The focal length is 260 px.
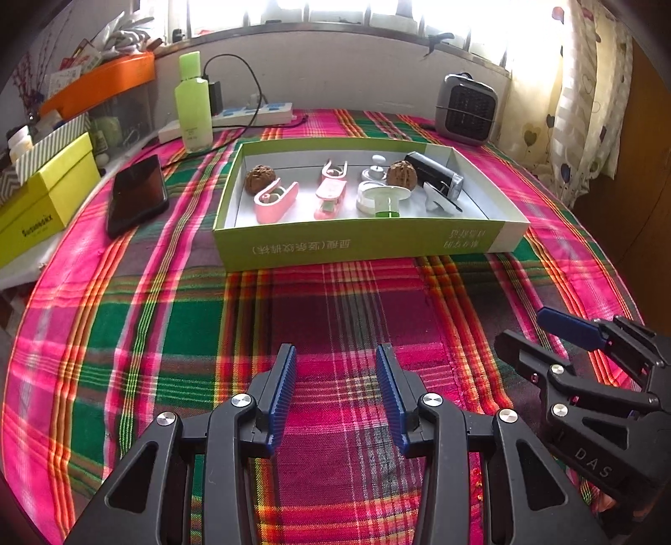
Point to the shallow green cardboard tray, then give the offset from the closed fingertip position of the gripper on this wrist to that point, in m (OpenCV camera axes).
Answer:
(360, 247), offset (0.016, -0.058, 0.031)

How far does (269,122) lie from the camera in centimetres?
36.5

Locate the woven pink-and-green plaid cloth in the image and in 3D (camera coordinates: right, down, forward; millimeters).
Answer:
(167,318), at (-105, 21, 136)

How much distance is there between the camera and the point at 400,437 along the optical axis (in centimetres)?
6.7

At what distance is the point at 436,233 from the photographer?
163 mm

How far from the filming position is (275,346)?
0.131 m

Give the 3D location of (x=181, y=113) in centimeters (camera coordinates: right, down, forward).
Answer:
(-20.8, -23.3, 24.7)

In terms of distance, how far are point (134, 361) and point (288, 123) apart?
0.414 metres

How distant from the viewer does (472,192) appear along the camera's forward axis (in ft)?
0.787

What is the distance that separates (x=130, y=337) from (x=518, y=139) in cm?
87.5

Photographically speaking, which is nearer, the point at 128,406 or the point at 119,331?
the point at 128,406

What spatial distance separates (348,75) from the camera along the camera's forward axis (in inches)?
18.08

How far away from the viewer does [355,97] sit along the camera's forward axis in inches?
19.94

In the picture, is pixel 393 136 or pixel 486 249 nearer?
pixel 486 249

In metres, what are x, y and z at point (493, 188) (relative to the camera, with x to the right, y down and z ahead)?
(0.155, -0.095, 0.206)

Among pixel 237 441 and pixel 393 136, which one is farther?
pixel 393 136

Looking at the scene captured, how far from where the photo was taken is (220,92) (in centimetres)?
34.1

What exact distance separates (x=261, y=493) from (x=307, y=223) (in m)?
0.139

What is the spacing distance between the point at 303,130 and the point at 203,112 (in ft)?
0.500
